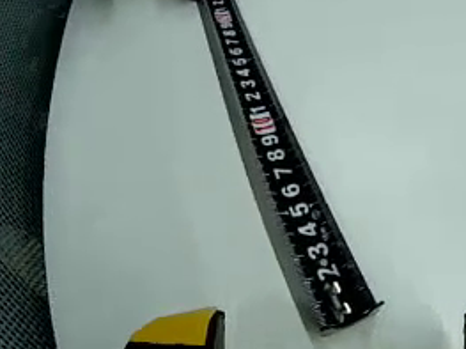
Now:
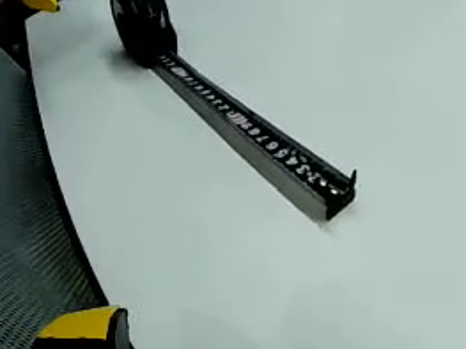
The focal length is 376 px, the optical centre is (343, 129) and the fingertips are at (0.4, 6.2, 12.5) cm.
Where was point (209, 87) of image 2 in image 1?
[249, 47]
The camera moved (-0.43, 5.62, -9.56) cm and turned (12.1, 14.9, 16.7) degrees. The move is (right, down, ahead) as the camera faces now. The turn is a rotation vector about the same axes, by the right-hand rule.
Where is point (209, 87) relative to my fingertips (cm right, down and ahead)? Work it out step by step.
Same point in image 1: (249, 47)
Lens distortion: small
With the camera's turn undone = (249, 47) rotated by (-12.1, -14.9, -16.7) degrees = (128, 171)
Parallax in y = 171 - 87 = 84 px
Pixels from centre = 171 - 129 = 42 px
Depth = (focal length * move down - pixels from centre * move ahead) / parallax = (376 * 5.62 - 42 * (-9.56)) / 84 = (2113.12 - (-401.52)) / 84 = 2514.64 / 84 = 29.9 cm
Right of the camera: about -11.2 cm
Down from the camera: about -3.5 cm
From the fingertips = (right, down, depth) - fingertips = (-11.2, -3.5, 29.9) - (0.4, 6.2, 12.5) = (-11.6, -9.7, 17.4) cm
Would the fingertips close on that exact spot? no
